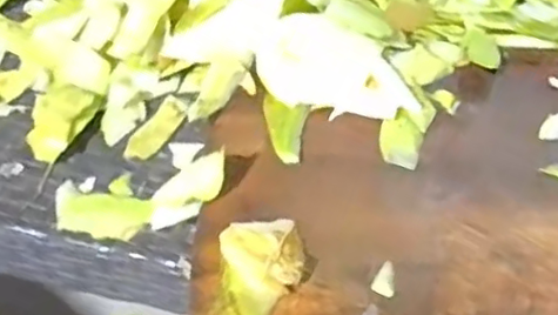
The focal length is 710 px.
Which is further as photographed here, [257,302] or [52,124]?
[52,124]

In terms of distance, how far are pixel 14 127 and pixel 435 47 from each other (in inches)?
11.19

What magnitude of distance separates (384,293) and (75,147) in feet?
0.73

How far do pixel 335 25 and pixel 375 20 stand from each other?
29 millimetres

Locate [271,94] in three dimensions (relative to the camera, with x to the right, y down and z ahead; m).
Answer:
(-0.004, -0.040, 0.453)

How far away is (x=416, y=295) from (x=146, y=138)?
208mm

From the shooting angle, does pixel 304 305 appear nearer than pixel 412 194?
Yes

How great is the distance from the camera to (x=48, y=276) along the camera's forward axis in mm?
436

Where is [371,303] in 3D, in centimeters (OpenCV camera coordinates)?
(4.8, 7.5, 36.2)

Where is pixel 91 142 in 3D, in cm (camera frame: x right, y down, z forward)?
(-12.0, -0.9, 46.8)

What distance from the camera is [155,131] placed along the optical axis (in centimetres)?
47.4

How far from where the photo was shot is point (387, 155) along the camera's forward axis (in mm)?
426

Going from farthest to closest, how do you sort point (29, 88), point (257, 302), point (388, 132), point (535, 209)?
1. point (29, 88)
2. point (388, 132)
3. point (535, 209)
4. point (257, 302)

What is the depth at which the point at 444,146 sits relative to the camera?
17.01 inches

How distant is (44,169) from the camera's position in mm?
453

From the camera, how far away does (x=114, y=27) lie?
52.3cm

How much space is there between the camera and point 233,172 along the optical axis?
0.41 m

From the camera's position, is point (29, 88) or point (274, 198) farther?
point (29, 88)

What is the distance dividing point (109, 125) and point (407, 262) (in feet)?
0.71

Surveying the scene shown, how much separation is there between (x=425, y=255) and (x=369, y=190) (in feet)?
0.18

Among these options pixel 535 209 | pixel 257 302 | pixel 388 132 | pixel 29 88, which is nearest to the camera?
pixel 257 302

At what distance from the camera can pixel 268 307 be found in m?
0.36

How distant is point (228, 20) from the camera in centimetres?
49.7
